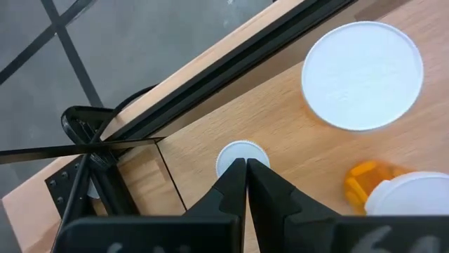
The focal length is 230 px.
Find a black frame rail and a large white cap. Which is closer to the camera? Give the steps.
Black frame rail: pixel (231, 78), depth ≈ 20.6 cm
Large white cap: pixel (362, 74), depth ≈ 9.5 cm
Comparison: 9.5 < 20.6
Answer: large white cap
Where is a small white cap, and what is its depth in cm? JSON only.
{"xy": [238, 151], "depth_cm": 12.4}
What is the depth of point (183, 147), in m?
0.18
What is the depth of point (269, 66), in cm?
20.5
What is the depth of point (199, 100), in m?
0.21
